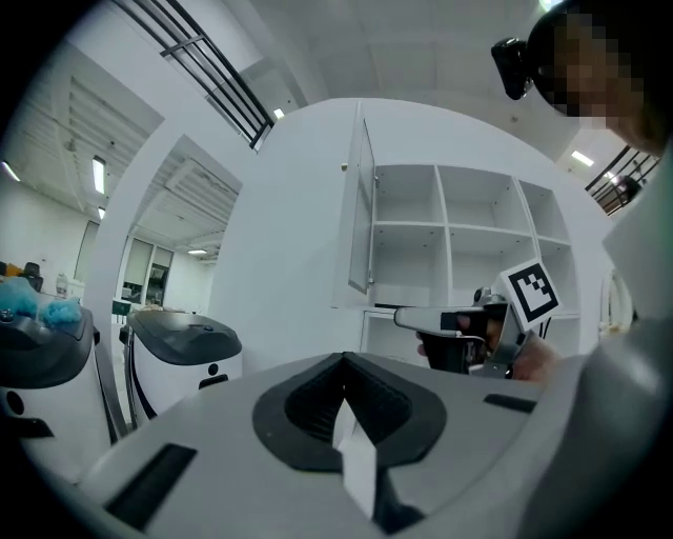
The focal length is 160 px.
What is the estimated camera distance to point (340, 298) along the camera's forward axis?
25.5 centimetres

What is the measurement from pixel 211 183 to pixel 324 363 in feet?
8.231

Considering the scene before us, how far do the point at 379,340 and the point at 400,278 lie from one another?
0.305m

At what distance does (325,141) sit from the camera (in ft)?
3.726

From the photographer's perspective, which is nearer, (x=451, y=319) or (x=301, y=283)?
(x=451, y=319)

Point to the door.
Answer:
[363, 216]

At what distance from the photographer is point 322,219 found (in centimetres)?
92.8

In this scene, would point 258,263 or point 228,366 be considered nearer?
point 228,366

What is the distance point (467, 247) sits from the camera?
605 mm

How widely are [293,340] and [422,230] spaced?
32.15 inches

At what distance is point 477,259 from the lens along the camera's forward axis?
63.1 centimetres

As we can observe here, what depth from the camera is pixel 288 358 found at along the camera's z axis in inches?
31.32

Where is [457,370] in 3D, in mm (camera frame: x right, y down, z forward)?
(155, 129, 158)

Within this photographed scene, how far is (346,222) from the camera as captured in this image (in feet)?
0.957

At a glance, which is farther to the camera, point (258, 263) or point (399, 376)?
point (258, 263)

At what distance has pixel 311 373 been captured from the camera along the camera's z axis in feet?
0.260

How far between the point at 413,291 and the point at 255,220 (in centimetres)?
122.7

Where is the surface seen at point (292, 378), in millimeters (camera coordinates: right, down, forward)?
(-24, 56, 72)
